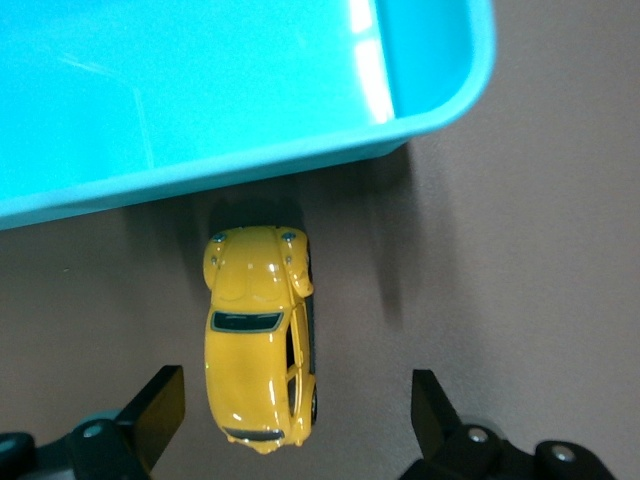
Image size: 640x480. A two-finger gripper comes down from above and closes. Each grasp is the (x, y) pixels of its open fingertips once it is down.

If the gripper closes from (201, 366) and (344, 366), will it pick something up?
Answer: Yes

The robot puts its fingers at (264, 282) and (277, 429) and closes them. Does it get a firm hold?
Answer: No

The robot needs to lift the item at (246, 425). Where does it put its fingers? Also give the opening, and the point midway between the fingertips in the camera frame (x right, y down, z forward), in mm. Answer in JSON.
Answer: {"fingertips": [[186, 341], [354, 328]], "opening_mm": 83, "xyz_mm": [-27, 44, 185]}

